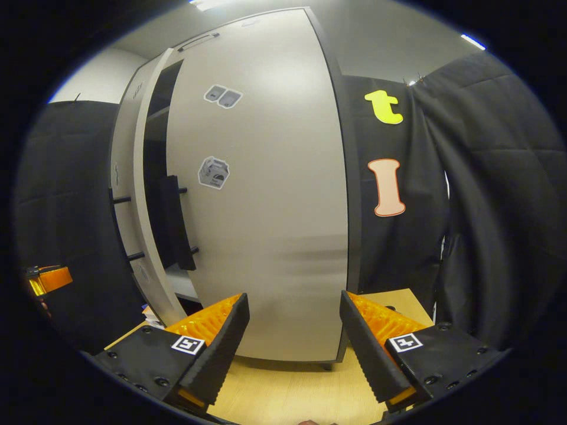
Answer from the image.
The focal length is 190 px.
- What's the camera's distance to the spot at (178, 327)?
Options: 14.4 centimetres | 7.7 centimetres
- 7.7 centimetres
- What distance separates the spot at (248, 203) from the camera?
Options: 8.5 centimetres | 23.2 centimetres | 5.1 centimetres | 14.0 centimetres
- 23.2 centimetres
- I want to know how far the spot at (285, 185) is from the camera.
Options: 11.7 centimetres | 40.8 centimetres | 76.1 centimetres | 21.9 centimetres
- 21.9 centimetres
- I'd like the distance from the camera to the spot at (433, 318).
Options: 62.7 centimetres | 36.2 centimetres | 108.4 centimetres
- 62.7 centimetres
- camera to the spot at (245, 161) distance pls
Options: 15.4 centimetres | 22.1 centimetres
- 22.1 centimetres
